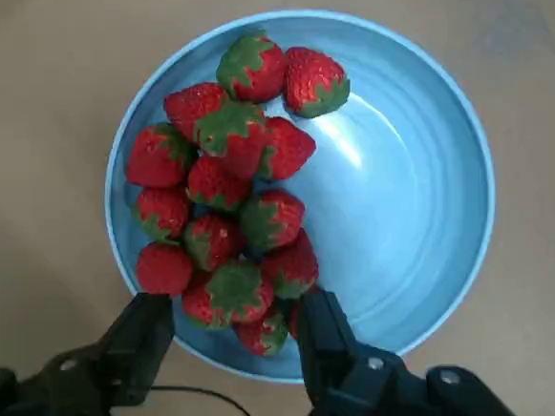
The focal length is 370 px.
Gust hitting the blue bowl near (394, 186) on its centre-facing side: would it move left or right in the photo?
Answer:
Right.
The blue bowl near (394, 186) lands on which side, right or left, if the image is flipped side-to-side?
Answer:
Left.
